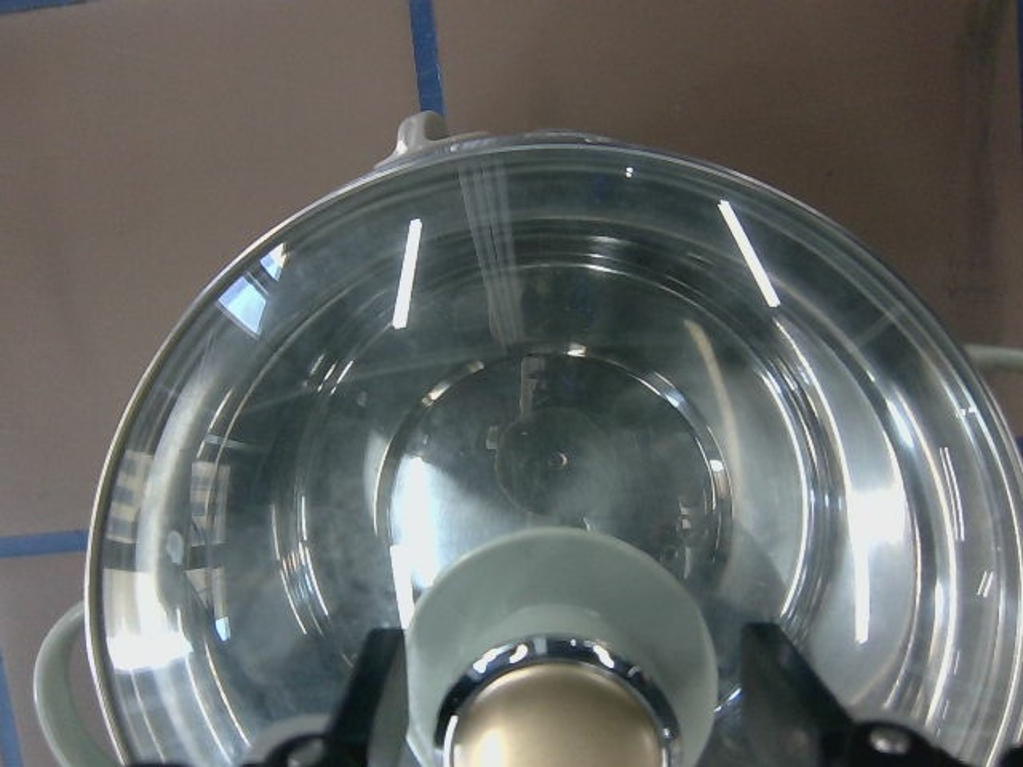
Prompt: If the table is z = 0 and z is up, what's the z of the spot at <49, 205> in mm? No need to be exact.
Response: 0 millimetres

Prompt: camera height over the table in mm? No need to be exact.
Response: 314 millimetres

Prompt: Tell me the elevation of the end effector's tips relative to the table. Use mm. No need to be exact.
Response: 161 millimetres

